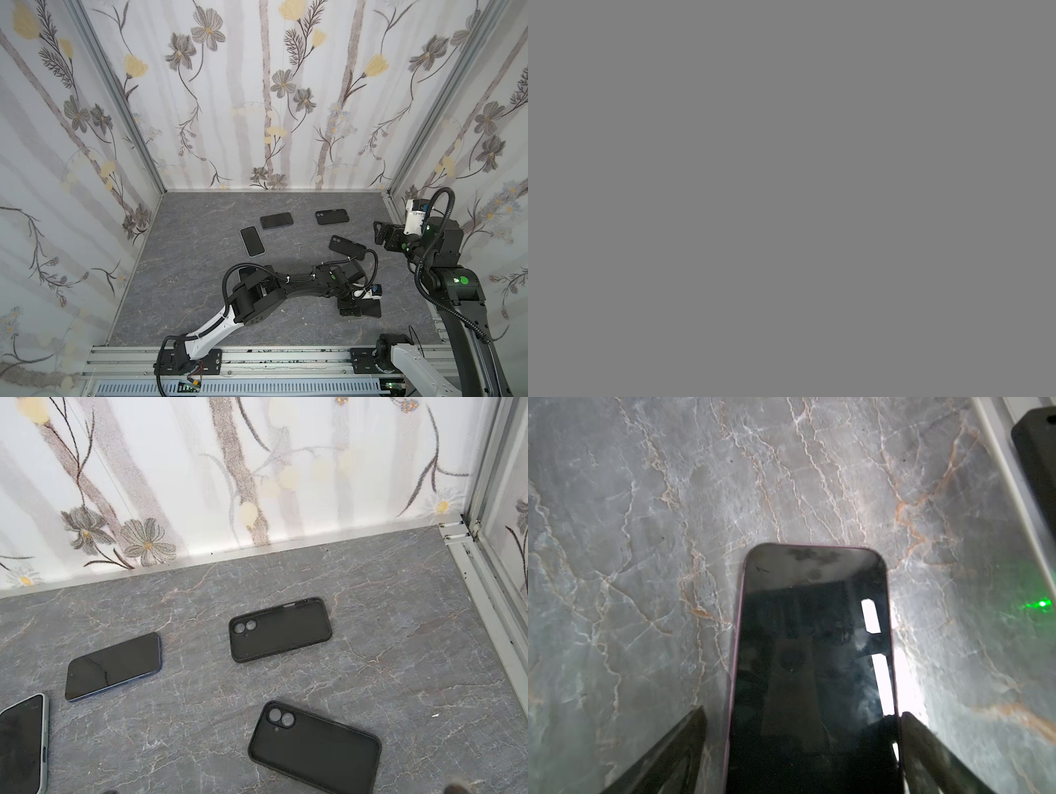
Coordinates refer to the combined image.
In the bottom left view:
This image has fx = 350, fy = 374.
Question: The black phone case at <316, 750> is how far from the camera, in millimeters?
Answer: Along the camera's viewing axis, the black phone case at <316, 750> is 413 millimeters out.

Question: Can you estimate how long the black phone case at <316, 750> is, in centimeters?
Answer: The maximum extent of the black phone case at <316, 750> is roughly 15 centimeters.

